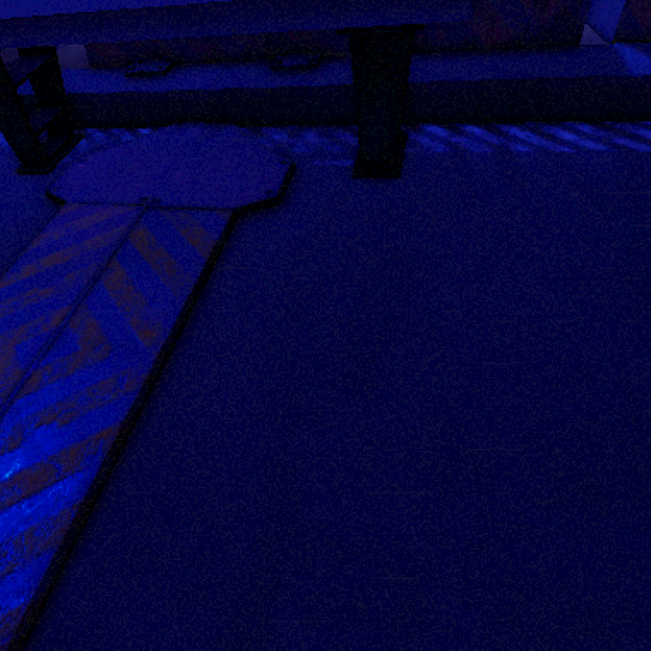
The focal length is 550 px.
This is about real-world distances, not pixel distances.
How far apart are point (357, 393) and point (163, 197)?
4.26ft

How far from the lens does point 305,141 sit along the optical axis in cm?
264

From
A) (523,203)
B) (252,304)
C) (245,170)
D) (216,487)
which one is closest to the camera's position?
(216,487)

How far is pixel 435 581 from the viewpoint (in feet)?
3.66

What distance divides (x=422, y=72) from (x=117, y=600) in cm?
254

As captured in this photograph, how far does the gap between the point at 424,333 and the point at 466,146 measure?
116 centimetres

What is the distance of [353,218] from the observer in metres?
2.14

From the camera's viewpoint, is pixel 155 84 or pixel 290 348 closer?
pixel 290 348

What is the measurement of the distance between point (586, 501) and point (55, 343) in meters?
1.51

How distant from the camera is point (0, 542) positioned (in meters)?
1.14

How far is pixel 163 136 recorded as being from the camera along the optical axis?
107 inches

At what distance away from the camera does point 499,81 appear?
2610 millimetres

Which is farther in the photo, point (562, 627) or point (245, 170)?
point (245, 170)

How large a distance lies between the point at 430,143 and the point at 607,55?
86cm

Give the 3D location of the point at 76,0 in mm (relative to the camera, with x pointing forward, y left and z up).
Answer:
(2134, 961, 1225)

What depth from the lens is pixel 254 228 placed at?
2.13 meters

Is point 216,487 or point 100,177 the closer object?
point 216,487

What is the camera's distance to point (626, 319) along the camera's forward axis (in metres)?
1.68

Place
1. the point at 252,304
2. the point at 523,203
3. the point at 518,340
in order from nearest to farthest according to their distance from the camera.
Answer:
1. the point at 518,340
2. the point at 252,304
3. the point at 523,203

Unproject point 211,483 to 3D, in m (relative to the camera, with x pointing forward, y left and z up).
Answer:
(1.29, 0.28, -0.39)

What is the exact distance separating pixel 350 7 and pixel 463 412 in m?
1.33

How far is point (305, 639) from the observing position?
1025 millimetres

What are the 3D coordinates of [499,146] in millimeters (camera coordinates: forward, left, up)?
(2483, -692, 717)
